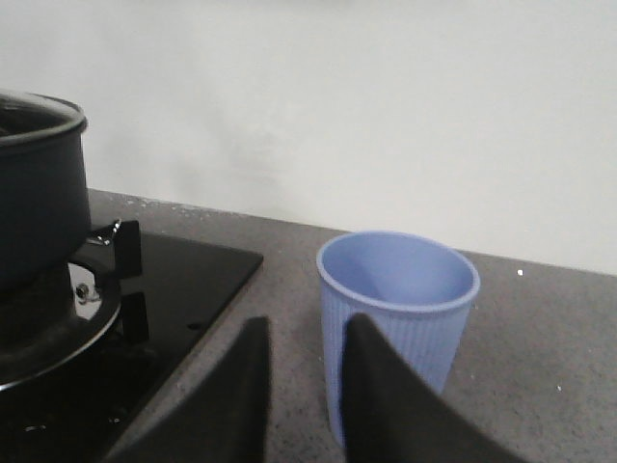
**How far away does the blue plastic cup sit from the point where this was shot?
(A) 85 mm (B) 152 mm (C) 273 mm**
(C) 273 mm

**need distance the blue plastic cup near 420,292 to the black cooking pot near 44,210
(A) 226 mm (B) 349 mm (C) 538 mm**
(A) 226 mm

